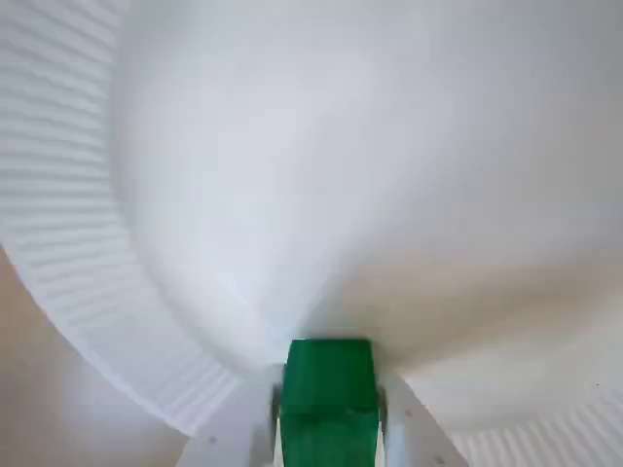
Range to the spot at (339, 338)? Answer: 11.3 centimeters
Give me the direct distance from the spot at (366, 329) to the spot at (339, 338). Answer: 1.0 centimeters
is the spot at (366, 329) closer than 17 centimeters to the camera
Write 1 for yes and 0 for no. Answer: 1
